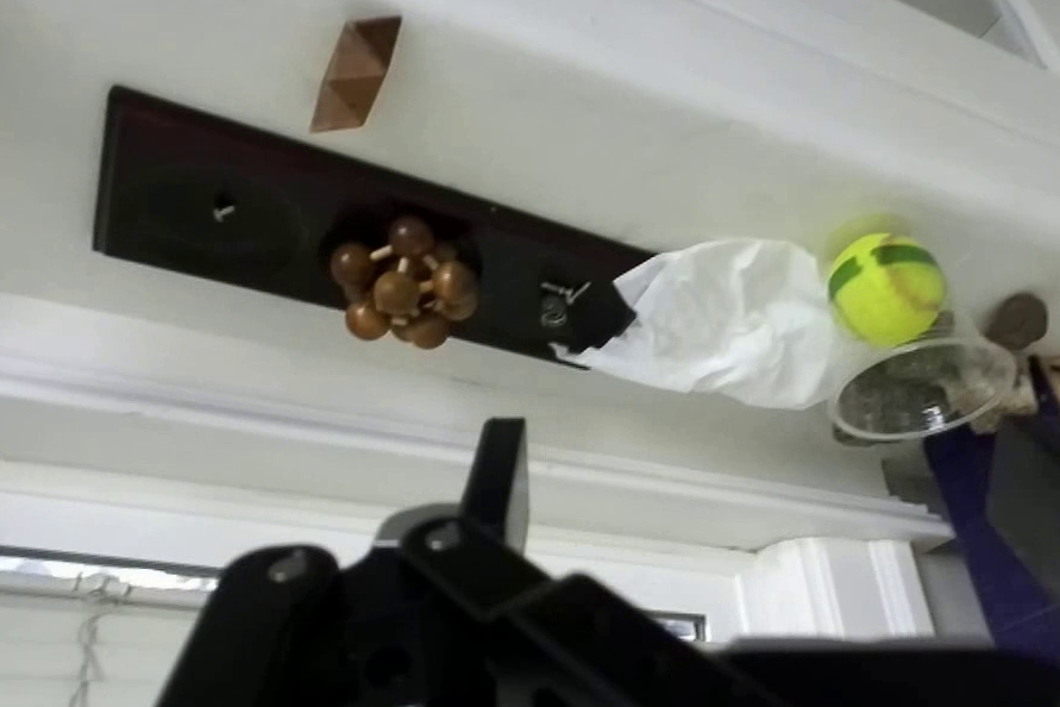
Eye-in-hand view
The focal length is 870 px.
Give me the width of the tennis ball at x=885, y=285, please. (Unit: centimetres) 6.5 cm wide.
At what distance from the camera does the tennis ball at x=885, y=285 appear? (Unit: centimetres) Looks like 47.7 cm.
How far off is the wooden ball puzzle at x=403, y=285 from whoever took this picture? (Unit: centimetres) 44.6 cm or so.
